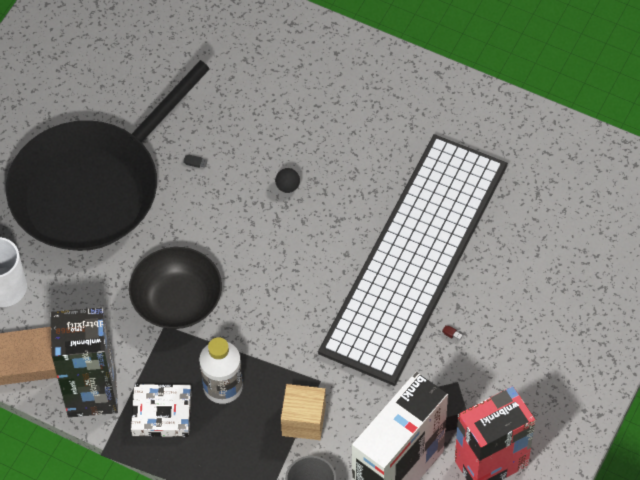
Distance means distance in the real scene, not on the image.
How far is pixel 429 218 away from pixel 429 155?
11.7cm

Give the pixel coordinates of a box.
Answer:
[403, 434]

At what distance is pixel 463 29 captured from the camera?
450.8 cm

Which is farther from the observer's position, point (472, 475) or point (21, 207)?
point (21, 207)

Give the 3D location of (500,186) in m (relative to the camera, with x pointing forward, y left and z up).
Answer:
(3.558, -0.288, 0.085)

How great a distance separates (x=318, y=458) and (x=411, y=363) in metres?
0.255

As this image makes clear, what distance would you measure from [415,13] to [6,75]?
1.125 meters

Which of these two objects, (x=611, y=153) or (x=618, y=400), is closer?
(x=618, y=400)

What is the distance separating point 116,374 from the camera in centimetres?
340.2

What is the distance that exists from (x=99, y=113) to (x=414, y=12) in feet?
3.544

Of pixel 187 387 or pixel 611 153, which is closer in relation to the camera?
pixel 187 387

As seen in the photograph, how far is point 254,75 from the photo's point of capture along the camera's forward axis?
3.671 m

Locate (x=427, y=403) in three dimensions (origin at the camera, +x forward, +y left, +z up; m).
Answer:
(3.149, -0.152, -0.231)

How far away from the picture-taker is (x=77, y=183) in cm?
356.8

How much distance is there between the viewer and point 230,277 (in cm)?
348.3

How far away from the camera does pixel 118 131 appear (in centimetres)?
357.2

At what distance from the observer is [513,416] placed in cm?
317.5

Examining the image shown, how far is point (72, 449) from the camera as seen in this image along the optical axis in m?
4.058
